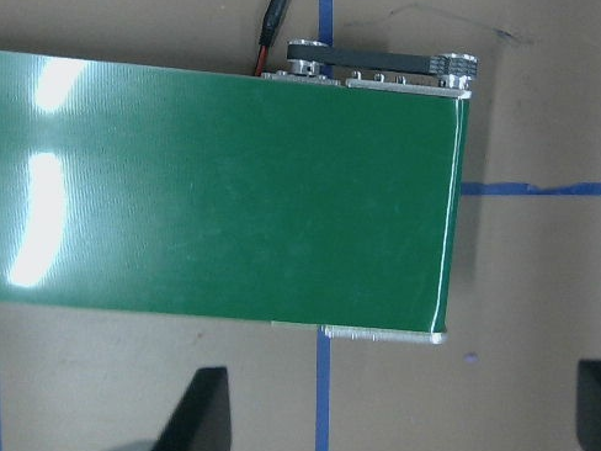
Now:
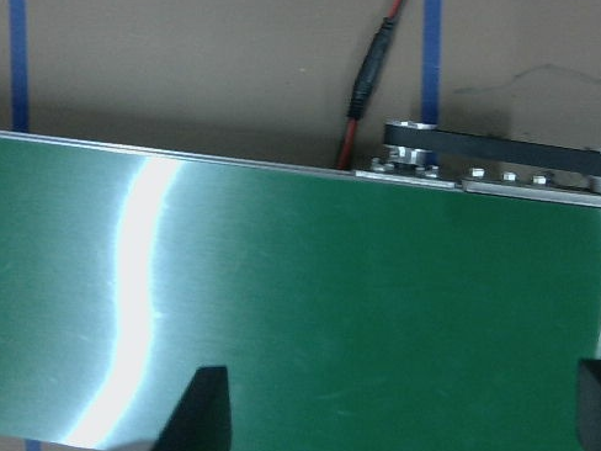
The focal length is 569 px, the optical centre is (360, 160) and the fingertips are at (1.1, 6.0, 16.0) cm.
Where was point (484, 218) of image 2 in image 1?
[361, 107]
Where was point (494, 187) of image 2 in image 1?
[368, 83]
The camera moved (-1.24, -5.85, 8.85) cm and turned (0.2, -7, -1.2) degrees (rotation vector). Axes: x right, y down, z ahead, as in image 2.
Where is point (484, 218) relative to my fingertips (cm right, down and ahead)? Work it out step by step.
In image 1: (361, 107)
Lens distortion: small
Without the rotation = (361, 107) rotated by (-0.2, 7, 1.2) degrees = (432, 109)
Parallax in y = 109 − 218 = -109 px
Pixels from centre = 109 − 160 = -51 px
Depth = (focal length × move down − pixels from centre × move ahead) / parallax = (569 × (-5.85) − (-51) × 8.85) / (-109) = (-3328.65 − (-451.35)) / (-109) = -2877.3 / (-109) = 26.4 cm
Right of the camera = (x − centre x) × depth / focal length = (484 − 360) × 26.4 / 569 = 5.8 cm
Down from the camera = (y − centre y) × depth / focal length = (218 − 160) × 26.4 / 569 = 2.7 cm
From the fingertips = (right, down, depth) − fingertips = (5.8, 2.7, 26.4) − (1.1, 6.0, 16.0) = (4.7, -3.3, 10.4) cm
Between the fingers? no
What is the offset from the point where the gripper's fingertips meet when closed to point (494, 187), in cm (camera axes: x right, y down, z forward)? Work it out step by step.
In image 1: (368, 83)
Lens distortion: small
Without the rotation = (368, 83) rotated by (-0.2, 7, 1.2) degrees = (440, 85)
Parallax in y = 85 − 187 = -102 px
Pixels from centre = 85 − 160 = -75 px
Depth = (focal length × move down − pixels from centre × move ahead) / parallax = (569 × (-5.85) − (-75) × 8.85) / (-102) = (-3328.65 − (-663.75)) / (-102) = -2664.9 / (-102) = 26.1 cm
Right of the camera = (x − centre x) × depth / focal length = (494 − 360) × 26.1 / 569 = 6.1 cm
Down from the camera = (y − centre y) × depth / focal length = (187 − 160) × 26.1 / 569 = 1.2 cm
From the fingertips = (right, down, depth) − fingertips = (6.1, 1.2, 26.1) − (1.1, 6.0, 16.0) = (5.0, -4.8, 10.1) cm
Between the fingers? no
